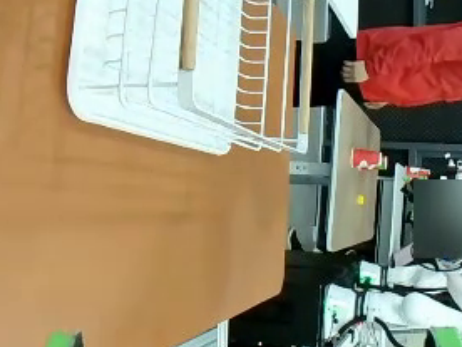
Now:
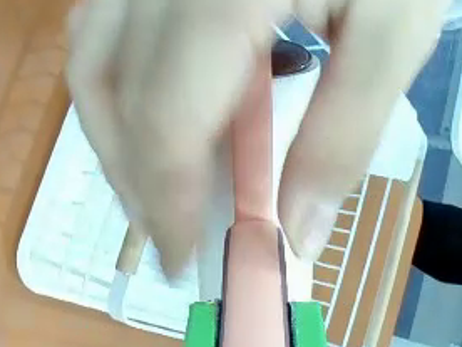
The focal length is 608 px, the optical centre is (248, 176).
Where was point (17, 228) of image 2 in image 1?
[60, 71]
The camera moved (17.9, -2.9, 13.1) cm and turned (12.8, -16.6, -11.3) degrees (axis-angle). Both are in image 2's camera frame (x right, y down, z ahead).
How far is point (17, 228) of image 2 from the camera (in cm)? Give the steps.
In image 1: (60, 71)
Lens distortion: too large to triangulate
Depth by eye ≈ 45.3 cm
